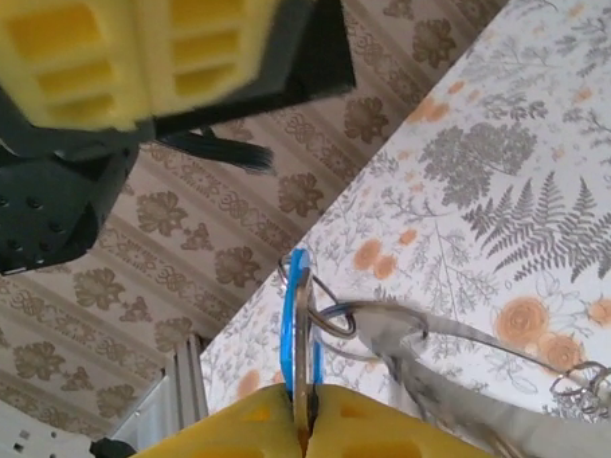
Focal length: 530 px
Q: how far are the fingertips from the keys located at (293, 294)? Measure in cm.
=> roughly 2.2cm
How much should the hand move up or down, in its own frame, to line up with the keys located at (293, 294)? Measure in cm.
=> up by 2.2cm
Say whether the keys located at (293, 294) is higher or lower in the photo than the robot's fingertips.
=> higher
